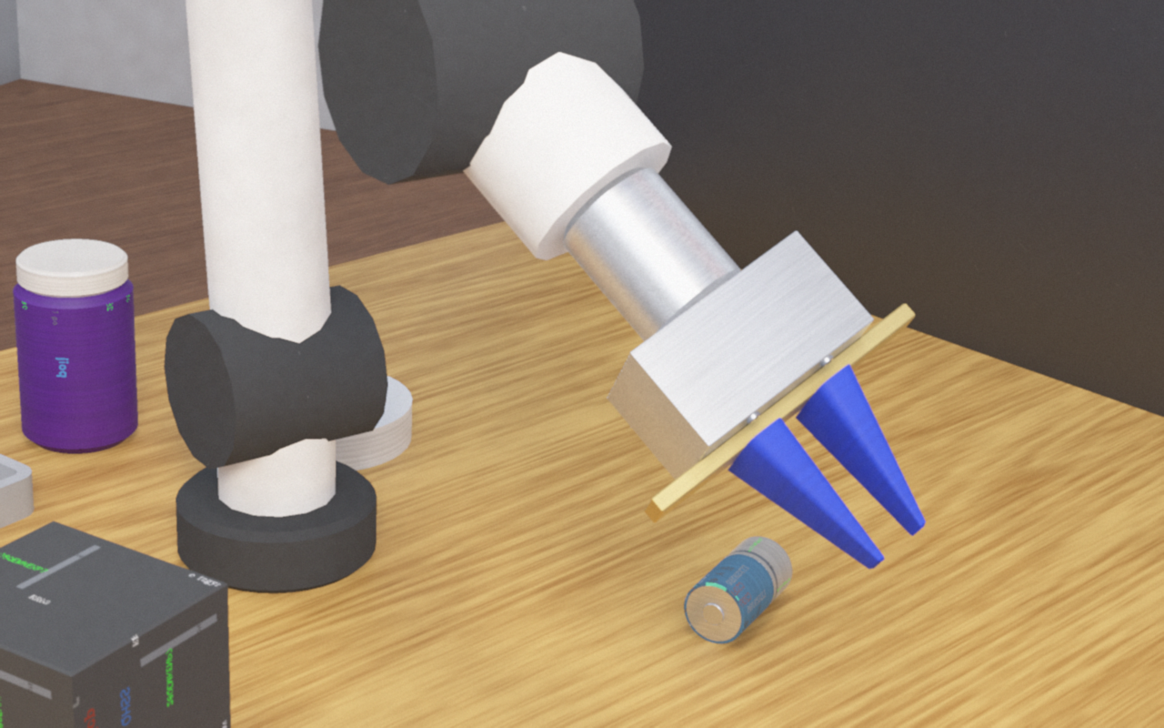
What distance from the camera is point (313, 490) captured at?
1042 millimetres

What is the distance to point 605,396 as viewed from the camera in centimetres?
129.4

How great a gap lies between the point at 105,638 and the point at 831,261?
0.939 m

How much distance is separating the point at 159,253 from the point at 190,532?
10.027ft

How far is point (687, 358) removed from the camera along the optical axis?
2.197 ft

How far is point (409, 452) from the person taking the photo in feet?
3.937

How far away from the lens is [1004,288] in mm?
1369

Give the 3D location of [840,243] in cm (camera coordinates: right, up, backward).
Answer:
(18.6, 8.7, -146.0)

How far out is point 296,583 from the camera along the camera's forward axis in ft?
3.378

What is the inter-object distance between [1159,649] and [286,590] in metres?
0.443

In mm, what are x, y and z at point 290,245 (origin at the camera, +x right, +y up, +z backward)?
(-143, 58, -994)

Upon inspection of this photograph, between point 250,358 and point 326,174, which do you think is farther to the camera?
point 326,174

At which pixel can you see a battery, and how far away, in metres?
(737,590), 0.997 metres

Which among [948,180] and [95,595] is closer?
[95,595]

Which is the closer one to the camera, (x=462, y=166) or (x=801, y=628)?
(x=462, y=166)

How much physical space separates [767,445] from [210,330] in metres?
0.407

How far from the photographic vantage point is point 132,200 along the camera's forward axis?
431.3 cm

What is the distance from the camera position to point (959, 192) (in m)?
1.376
